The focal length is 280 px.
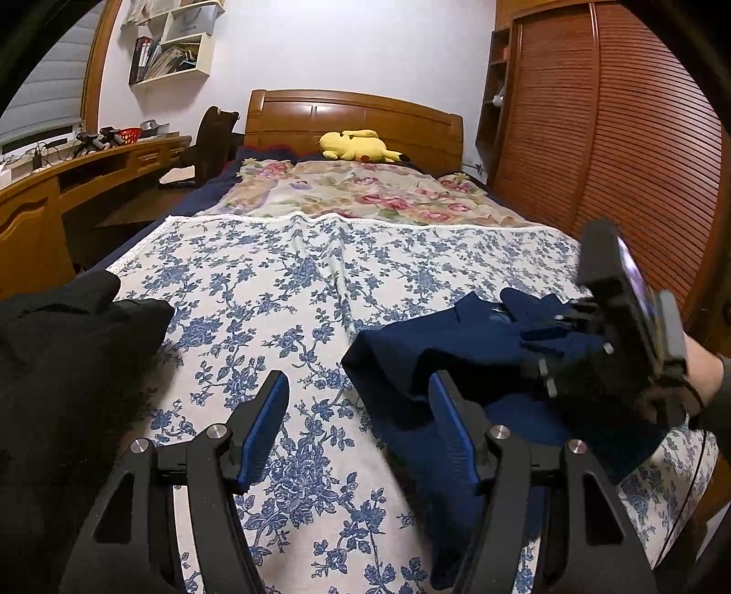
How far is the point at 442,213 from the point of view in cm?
86.7

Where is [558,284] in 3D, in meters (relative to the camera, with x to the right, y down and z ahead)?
(0.447, -0.054, 0.514)

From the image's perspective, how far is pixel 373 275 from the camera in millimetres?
438

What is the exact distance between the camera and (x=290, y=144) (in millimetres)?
1370

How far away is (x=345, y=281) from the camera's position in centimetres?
39.8

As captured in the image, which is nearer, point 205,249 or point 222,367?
point 222,367

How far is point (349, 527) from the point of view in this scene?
0.137 metres

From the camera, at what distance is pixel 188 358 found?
0.799 feet

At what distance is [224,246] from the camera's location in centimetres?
46.2

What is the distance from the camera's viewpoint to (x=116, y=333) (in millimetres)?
143

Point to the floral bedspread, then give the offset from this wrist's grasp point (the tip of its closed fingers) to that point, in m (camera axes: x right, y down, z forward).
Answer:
[283,283], offset (-0.099, -0.068, 0.243)

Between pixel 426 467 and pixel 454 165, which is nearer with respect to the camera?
pixel 426 467

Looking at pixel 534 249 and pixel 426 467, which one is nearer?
pixel 426 467

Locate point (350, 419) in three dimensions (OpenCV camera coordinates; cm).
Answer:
(-0.6, 9.0, 21.7)

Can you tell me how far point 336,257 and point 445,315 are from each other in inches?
7.40

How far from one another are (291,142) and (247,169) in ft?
1.422

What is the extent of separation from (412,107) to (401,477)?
1.823 metres

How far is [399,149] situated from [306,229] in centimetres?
124.7
